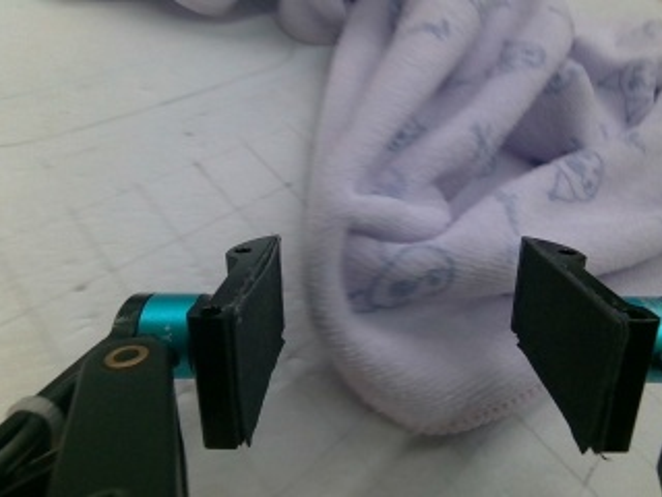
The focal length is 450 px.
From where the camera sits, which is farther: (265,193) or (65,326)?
(265,193)

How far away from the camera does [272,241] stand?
97mm

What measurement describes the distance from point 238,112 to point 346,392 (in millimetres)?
111

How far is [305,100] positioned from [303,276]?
96mm

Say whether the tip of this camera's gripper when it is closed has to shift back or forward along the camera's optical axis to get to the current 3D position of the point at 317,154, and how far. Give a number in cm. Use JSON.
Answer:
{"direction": "forward", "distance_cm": 3.7}

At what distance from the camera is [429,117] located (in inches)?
5.94

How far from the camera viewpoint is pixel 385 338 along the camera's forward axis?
0.321 ft

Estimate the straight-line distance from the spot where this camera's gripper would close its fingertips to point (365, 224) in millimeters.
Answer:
16

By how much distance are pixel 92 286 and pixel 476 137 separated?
0.119m

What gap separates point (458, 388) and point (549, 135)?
0.356ft

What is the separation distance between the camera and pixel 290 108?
176 millimetres

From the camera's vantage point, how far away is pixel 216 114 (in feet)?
0.548

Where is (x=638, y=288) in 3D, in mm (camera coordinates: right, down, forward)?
(101, 13, 141)

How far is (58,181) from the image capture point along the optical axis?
0.137 m

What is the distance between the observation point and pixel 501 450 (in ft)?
0.361

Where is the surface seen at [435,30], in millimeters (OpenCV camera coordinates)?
(36, -75, 152)

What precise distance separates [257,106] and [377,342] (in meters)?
0.114

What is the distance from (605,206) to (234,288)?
5.00 inches

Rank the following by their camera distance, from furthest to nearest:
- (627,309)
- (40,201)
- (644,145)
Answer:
(644,145) > (40,201) > (627,309)

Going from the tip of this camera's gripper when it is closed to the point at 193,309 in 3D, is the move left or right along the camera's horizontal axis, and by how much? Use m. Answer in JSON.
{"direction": "left", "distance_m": 0.038}

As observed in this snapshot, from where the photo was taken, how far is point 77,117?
6.06 inches

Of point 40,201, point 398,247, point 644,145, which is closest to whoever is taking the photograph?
point 398,247

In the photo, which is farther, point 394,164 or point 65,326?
point 394,164

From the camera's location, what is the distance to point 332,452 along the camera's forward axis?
0.103 m

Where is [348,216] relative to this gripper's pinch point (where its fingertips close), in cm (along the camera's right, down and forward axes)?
(-1.2, -1.5, -0.5)

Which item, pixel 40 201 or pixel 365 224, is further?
pixel 40 201

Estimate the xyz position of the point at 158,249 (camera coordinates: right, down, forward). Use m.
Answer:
(-0.048, 0.000, 0.128)
